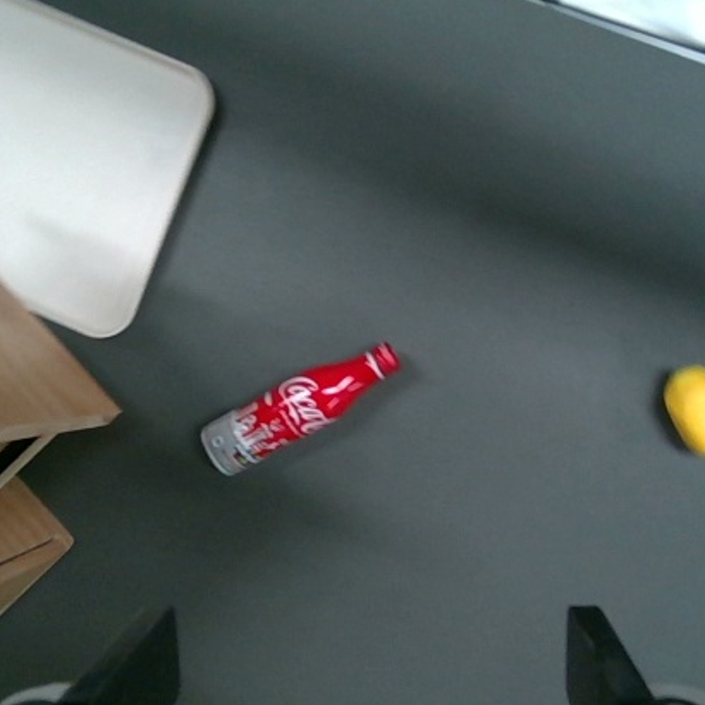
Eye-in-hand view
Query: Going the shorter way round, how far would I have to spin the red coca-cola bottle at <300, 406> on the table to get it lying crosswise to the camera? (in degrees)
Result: Around 28 deg
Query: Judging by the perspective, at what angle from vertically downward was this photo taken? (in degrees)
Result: Around 7 deg
